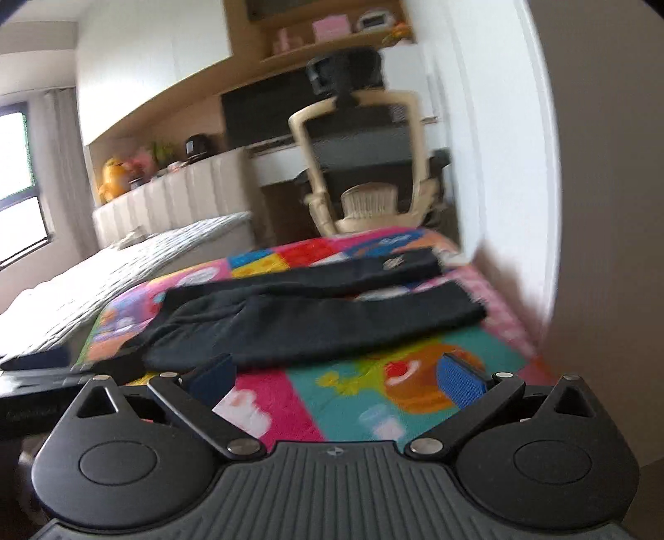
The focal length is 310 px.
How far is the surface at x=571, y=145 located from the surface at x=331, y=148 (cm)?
94.8 cm

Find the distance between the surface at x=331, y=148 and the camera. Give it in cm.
104.8 cm

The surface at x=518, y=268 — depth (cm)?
40.5 cm

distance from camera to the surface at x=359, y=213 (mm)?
1097 mm

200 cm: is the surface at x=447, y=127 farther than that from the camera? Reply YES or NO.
NO

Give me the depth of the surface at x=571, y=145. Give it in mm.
203 mm

